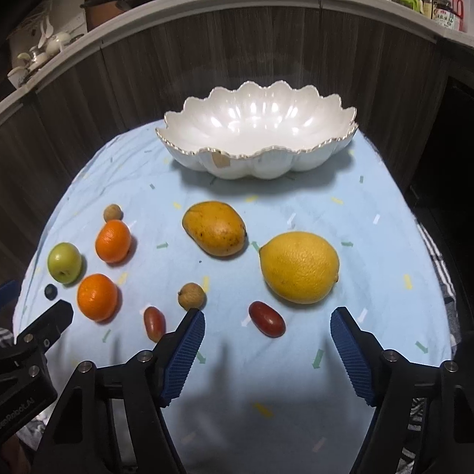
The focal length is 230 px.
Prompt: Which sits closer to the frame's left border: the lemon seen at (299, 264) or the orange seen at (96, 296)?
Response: the orange

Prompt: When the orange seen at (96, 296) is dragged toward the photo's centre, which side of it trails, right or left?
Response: left

